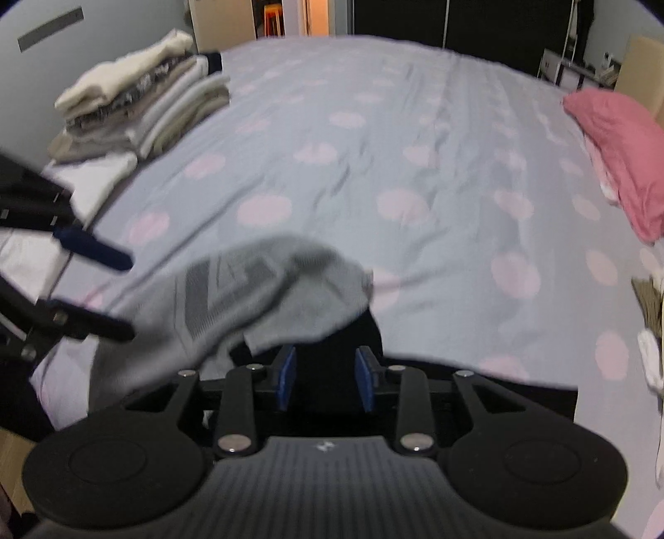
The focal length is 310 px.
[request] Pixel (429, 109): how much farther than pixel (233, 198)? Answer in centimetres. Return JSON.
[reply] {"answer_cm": 21.0}
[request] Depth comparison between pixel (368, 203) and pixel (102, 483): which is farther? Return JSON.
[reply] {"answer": "pixel (368, 203)"}
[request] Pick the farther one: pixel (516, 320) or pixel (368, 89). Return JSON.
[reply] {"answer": "pixel (368, 89)"}
